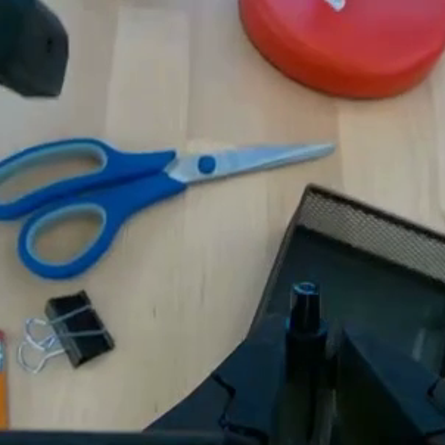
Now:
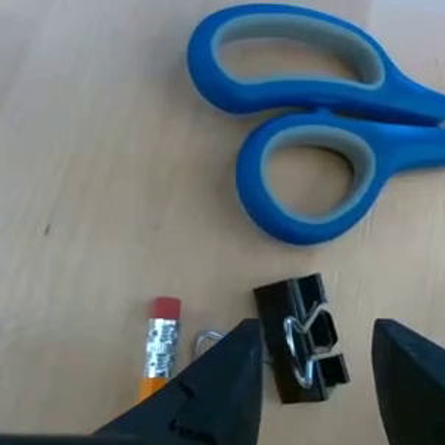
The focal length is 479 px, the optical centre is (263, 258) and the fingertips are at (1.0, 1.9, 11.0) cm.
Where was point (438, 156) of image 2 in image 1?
[163, 191]
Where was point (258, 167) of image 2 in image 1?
[25, 246]
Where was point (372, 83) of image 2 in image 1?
[100, 167]
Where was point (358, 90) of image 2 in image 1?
[89, 176]
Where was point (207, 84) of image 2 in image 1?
out of view
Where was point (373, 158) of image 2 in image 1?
[104, 212]
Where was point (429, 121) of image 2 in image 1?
[153, 171]
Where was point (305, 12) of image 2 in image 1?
[48, 145]
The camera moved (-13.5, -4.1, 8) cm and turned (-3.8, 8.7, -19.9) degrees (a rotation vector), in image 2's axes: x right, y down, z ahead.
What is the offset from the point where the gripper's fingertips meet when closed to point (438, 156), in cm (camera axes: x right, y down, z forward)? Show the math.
Match in image 1: (163, 191)
Lens distortion: small
Without the rotation = (163, 191) rotated by (3.8, -8.7, 19.9) degrees = (120, 111)
Disparity in x = 120 − 438 = -318 px
Pixels from centre = 120 − 263 = -143 px
Depth = (focal length × move right − pixels from centre × move ahead) ÷ disparity = (479 × (-13.5) − (-143) × 8) ÷ (-318) = (-6466.5 − (-1144)) ÷ (-318) = -5322.5 ÷ (-318) = 16.7 cm
Right of the camera = (x − centre x) × depth ÷ focal length = (438 − 263) × 16.7 ÷ 479 = 6.1 cm
Down from the camera = (y − centre y) × depth ÷ focal length = (156 − 258) × 16.7 ÷ 479 = -3.6 cm
From the fingertips = (right, down, depth) − fingertips = (6.1, -3.6, 16.7) − (1.0, 1.9, 11.0) = (5.1, -5.5, 5.7) cm
Between the fingers? no
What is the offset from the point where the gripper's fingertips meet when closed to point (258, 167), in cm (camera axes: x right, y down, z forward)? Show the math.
Match in image 1: (25, 246)
Lens distortion: small
Without the rotation = (25, 246) rotated by (3.8, -8.7, 19.9) degrees = (-49, 110)
Disparity in x = -49 − 258 = -307 px
Pixels from centre = -49 − 263 = -312 px
Depth = (focal length × move right − pixels from centre × move ahead) ÷ disparity = (479 × (-13.5) − (-312) × 8) ÷ (-307) = (-6466.5 − (-2496)) ÷ (-307) = -3970.5 ÷ (-307) = 12.9 cm
Right of the camera = (x − centre x) × depth ÷ focal length = (258 − 263) × 12.9 ÷ 479 = -0.1 cm
Down from the camera = (y − centre y) × depth ÷ focal length = (167 − 258) × 12.9 ÷ 479 = -2.5 cm
From the fingertips = (right, down, depth) − fingertips = (-0.1, -2.5, 12.9) − (1.0, 1.9, 11.0) = (-1.1, -4.4, 1.9) cm
Between the fingers? no
